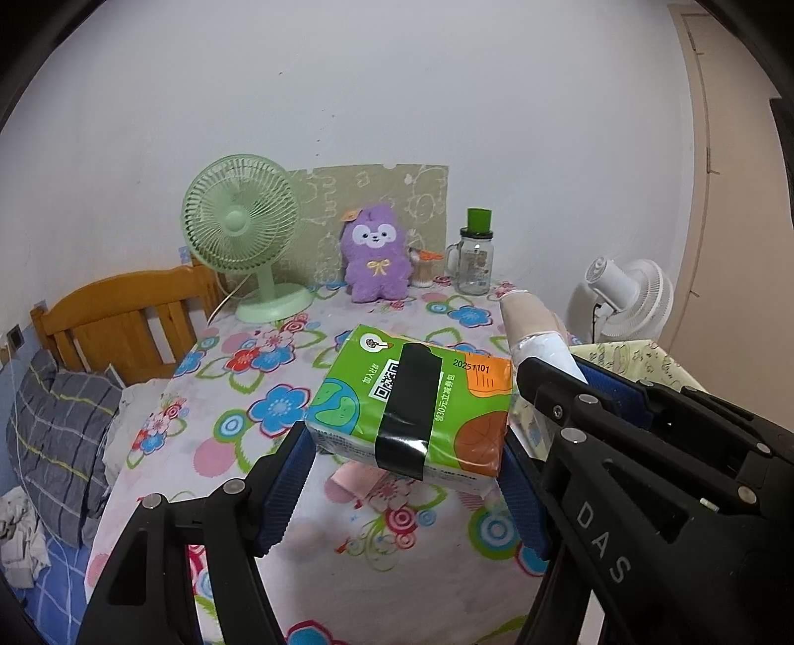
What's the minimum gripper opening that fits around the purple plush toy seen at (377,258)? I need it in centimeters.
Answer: 13.0 cm or so.
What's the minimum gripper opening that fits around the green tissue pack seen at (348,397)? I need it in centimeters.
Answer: 7.0 cm or so.
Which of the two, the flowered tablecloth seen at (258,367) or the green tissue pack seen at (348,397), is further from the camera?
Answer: The more distant is the flowered tablecloth.
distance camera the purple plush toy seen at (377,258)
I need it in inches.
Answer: That's 23.5 in.
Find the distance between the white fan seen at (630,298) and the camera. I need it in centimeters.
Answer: Maybe 66.7 cm.
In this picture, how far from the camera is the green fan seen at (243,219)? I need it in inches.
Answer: 16.2 in or so.
